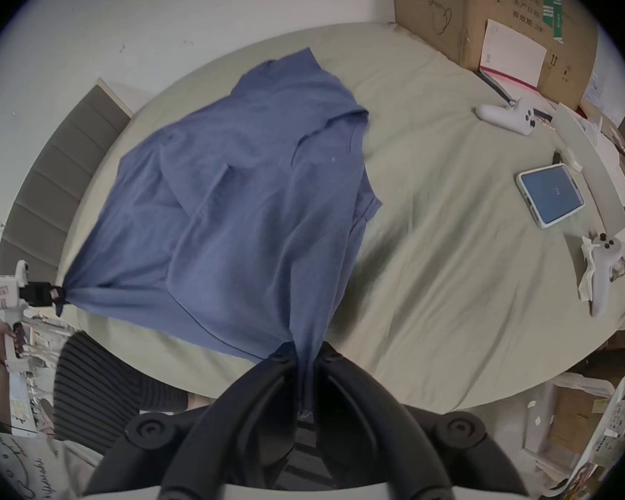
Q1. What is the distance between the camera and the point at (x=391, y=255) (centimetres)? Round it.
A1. 18 cm

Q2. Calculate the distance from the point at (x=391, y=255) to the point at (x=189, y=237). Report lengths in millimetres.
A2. 223 mm

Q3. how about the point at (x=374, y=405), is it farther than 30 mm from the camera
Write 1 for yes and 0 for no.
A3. 1

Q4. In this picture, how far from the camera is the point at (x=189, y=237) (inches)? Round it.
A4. 9 in

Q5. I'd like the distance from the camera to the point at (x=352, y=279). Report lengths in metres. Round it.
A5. 0.18 m

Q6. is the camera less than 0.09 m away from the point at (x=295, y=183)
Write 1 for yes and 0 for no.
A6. 0

